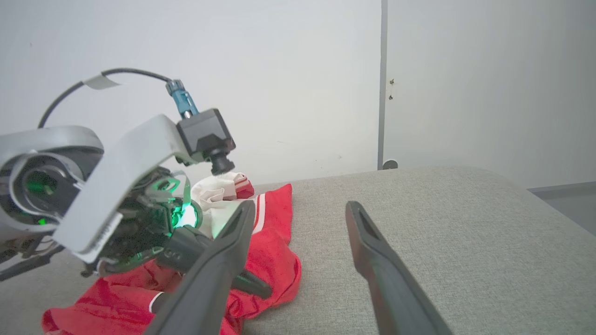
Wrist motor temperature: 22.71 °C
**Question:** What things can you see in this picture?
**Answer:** Robot arm with a cable, red and white cloth, gripper fingers, grey surface, white wall

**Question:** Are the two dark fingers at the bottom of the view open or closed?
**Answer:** Open

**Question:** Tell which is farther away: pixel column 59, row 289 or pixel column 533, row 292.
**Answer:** It would be pixel column 59, row 289.

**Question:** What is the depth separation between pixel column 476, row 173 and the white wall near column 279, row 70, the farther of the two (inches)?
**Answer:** That's about 6.0 in.

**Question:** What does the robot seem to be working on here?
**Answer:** Handling or folding a cloth item

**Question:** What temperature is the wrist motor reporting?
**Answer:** The wrist motor is reporting 22.71 °C.

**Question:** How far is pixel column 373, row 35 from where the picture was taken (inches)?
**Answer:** Around 20.4 in.

